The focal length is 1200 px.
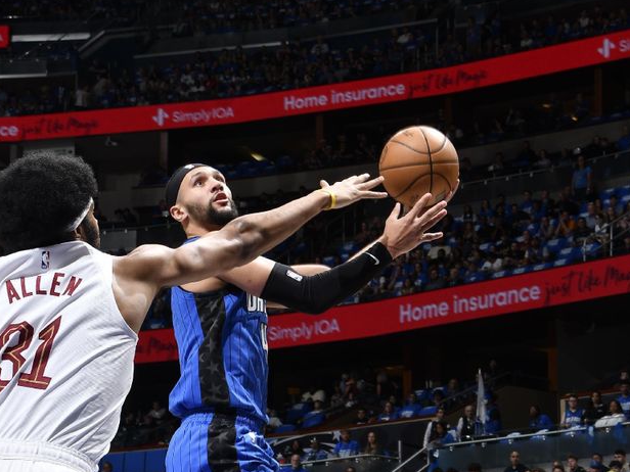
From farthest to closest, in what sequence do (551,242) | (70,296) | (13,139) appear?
(13,139), (551,242), (70,296)

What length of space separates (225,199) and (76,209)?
6.72 ft

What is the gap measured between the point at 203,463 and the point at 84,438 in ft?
5.76

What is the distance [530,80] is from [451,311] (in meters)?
9.31

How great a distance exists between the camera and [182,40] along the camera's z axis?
121ft

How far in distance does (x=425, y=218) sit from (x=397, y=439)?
16487mm

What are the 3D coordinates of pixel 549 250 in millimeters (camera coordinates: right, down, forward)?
(4726, 299, 24187)

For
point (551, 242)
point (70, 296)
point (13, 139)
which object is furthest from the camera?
point (13, 139)

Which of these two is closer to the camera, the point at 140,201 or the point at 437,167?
the point at 437,167

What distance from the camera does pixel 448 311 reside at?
24944mm

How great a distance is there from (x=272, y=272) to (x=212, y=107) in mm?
28621

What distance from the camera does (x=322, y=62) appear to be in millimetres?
33558

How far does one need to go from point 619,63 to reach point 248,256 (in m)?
27.5

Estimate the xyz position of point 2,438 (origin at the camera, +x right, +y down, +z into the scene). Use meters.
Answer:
(-0.91, 0.59, 3.55)

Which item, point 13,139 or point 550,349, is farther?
point 13,139

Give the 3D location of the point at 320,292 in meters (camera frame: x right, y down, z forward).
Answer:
(0.02, 0.25, 5.31)

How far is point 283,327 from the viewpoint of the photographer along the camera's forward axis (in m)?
27.4

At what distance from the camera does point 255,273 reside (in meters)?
5.38

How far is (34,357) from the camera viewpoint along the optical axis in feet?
11.8

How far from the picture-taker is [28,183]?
363 cm

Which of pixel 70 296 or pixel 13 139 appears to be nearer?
pixel 70 296

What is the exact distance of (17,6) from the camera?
4037cm

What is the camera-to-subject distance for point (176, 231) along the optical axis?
30350mm
